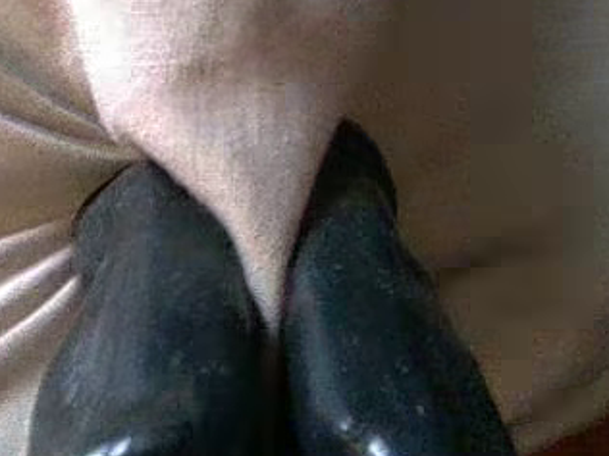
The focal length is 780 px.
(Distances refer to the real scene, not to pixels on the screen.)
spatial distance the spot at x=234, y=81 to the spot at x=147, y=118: 1.0 cm
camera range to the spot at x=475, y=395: 6.0 cm
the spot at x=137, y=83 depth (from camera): 7.1 cm
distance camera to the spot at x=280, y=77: 6.7 cm
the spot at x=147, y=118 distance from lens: 7.0 cm
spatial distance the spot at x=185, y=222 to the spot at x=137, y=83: 1.6 cm
